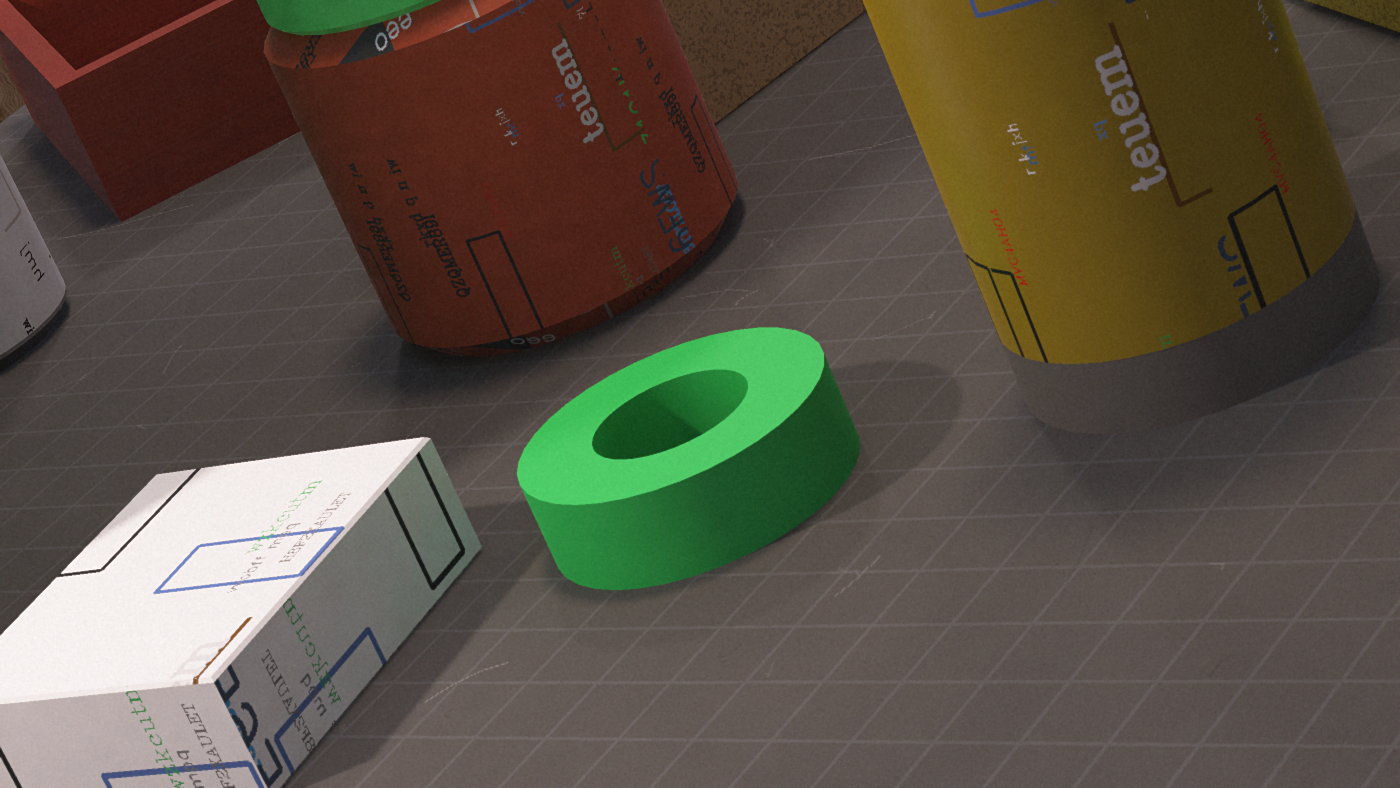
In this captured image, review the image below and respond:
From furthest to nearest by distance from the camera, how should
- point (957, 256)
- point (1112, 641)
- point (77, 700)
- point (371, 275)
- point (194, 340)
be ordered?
point (194, 340), point (371, 275), point (957, 256), point (77, 700), point (1112, 641)

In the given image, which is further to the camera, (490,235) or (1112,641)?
(490,235)

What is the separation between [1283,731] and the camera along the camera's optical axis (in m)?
0.631

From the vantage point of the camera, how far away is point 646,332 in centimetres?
87.3

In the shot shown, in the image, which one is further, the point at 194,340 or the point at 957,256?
the point at 194,340

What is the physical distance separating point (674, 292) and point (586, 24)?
6.3 cm

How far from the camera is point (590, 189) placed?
87.2 centimetres

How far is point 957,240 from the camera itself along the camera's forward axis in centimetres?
85.1

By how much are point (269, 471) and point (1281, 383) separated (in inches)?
8.03

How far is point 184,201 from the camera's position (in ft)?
3.529

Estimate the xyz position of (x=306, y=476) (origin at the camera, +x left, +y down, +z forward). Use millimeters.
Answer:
(77, 16, 801)

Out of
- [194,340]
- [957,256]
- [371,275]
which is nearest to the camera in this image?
[957,256]

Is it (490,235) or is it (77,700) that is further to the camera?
(490,235)

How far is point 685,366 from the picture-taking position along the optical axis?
0.797m

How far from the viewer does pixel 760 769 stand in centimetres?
68.4

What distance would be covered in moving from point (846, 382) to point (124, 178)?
327 millimetres

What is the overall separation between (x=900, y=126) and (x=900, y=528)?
7.78 inches

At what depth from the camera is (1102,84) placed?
71.0 centimetres

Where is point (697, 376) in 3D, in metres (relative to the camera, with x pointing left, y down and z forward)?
(0.000, -0.003, 0.793)

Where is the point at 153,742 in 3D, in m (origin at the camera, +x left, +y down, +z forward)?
(0.100, 0.064, 0.750)

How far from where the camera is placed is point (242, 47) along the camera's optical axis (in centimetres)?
107.9

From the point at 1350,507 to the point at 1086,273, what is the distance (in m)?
0.071

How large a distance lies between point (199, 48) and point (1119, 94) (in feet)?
1.374
